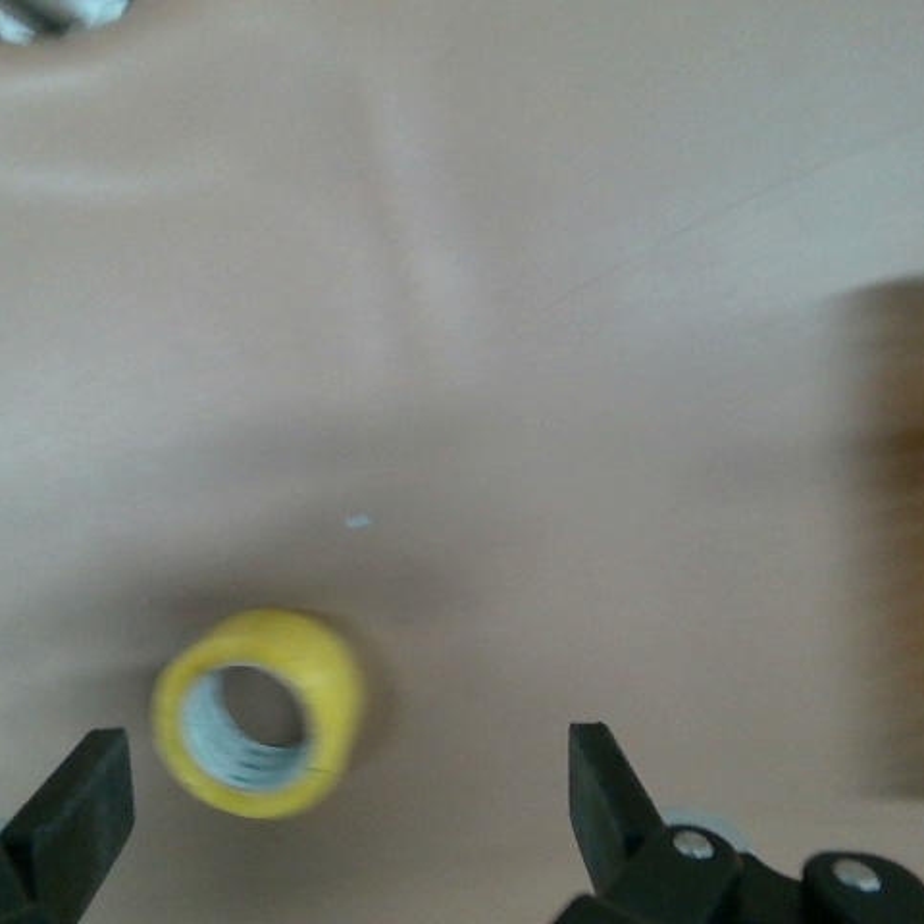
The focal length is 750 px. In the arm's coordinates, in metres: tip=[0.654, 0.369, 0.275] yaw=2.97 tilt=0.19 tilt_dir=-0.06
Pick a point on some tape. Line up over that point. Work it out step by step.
Tape: pixel (260, 713)
Going straight down, the gripper lands at: (466, 503)
Error right in the image ≈ -0.130 m
Error up in the image ≈ -0.135 m
Image right, in the arm's axes = (cos(yaw), sin(yaw)) = (cos(2.97), sin(2.97)) = (-0.985, 0.171)
Image up, in the arm's axes = (-sin(yaw), cos(yaw)) = (-0.171, -0.985)
Move = error right * image right + error up * image up = -0.130 * (-0.985, 0.171) + (-0.135) * (-0.171, -0.985) = (0.151, 0.111) m
Target = tip + move = (0.654, 0.369) + (0.151, 0.111) = (0.805, 0.480) m
Length of the move = sqrt(0.151^2 + 0.111^2) = 0.187 m
Already lined up (within 0.02 m)? 0.187 >= 0.02, so no
